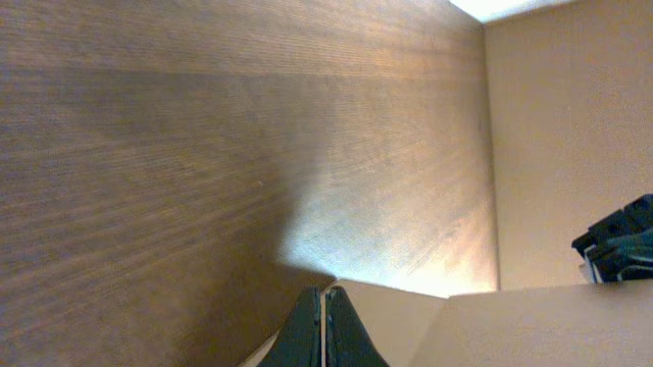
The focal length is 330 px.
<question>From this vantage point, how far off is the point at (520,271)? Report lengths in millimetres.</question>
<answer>906</answer>
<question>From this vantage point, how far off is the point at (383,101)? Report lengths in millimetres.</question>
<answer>389</answer>
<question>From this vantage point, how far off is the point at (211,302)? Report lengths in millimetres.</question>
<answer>204</answer>
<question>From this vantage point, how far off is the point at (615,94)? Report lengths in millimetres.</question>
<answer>732</answer>
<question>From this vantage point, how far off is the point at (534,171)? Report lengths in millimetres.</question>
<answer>845</answer>
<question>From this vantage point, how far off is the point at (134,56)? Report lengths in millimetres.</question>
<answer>171</answer>
